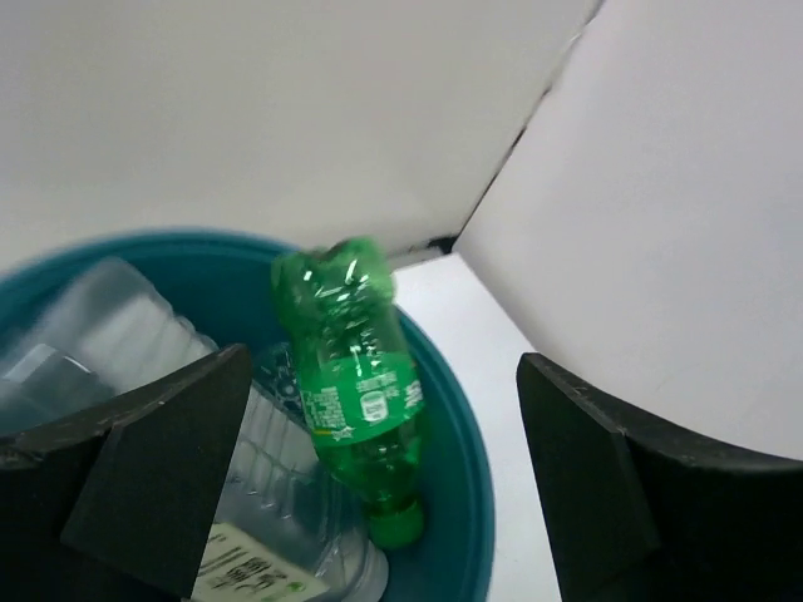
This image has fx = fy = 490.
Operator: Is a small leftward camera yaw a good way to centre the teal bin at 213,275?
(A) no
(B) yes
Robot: B
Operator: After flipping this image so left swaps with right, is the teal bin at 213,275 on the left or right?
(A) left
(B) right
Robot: B
